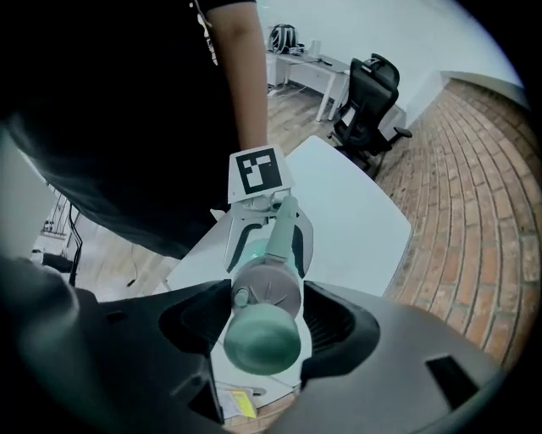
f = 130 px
camera range to the collar at (268,292): 9.0 centimetres
distance from the spot at (320,197) to the collar at (268,292): 37.9 centimetres
depth reading for the spot at (337,222): 38.3 centimetres
Euclidean the spot at (335,153)–the spot at (319,249): 38.4 centimetres
farther from lens, the spot at (335,153) or the spot at (225,239): the spot at (335,153)
the spot at (290,304) vs the spot at (320,197) nearer: the spot at (290,304)
lens-to-spot at (319,249) distance: 36.4 centimetres
